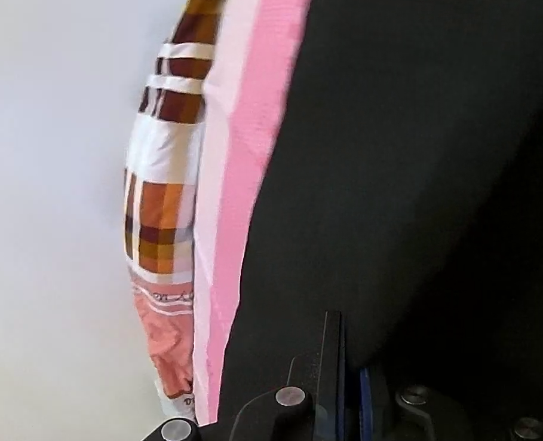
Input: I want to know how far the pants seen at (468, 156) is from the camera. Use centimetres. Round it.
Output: It's 9 centimetres away.
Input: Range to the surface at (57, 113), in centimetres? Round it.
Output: That's 63 centimetres.
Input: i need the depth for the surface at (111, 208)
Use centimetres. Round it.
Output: Around 75 centimetres.
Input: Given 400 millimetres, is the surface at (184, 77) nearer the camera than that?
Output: Nope
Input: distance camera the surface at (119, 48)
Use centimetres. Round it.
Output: The surface at (119, 48) sits about 61 centimetres away.
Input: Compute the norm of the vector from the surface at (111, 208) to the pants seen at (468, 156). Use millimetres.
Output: About 771 millimetres, straight-line.
